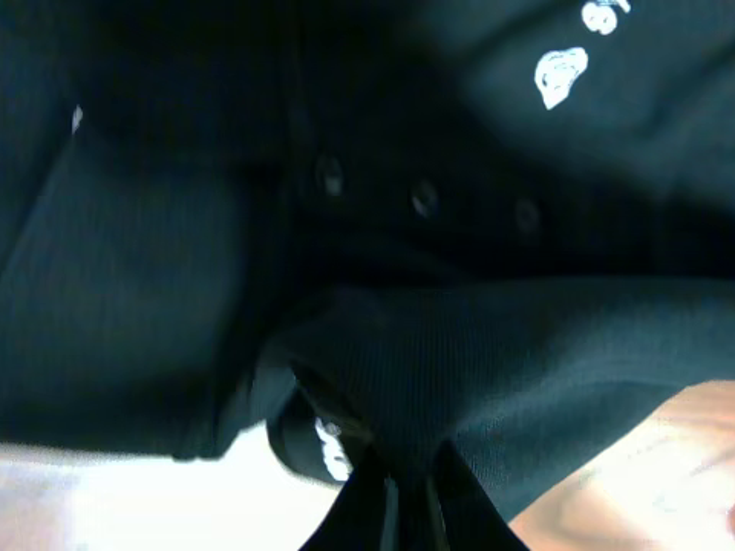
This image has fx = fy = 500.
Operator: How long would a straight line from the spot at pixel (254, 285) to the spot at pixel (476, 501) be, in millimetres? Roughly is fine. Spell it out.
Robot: One hundred seventeen millimetres.
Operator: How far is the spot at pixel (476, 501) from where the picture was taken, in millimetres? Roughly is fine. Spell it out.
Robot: Sixty-three millimetres.
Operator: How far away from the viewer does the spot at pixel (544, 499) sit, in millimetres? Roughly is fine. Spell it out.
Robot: Two hundred sixty-six millimetres.
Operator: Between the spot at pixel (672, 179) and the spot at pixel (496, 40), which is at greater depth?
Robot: The spot at pixel (672, 179).
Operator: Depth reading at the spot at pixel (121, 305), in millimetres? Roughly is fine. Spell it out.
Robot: One hundred fifty-one millimetres.
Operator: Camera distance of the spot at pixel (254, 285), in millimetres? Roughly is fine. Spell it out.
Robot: One hundred sixty-five millimetres.
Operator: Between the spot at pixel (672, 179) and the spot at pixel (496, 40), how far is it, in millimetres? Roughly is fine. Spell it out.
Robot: One hundred twenty-three millimetres.
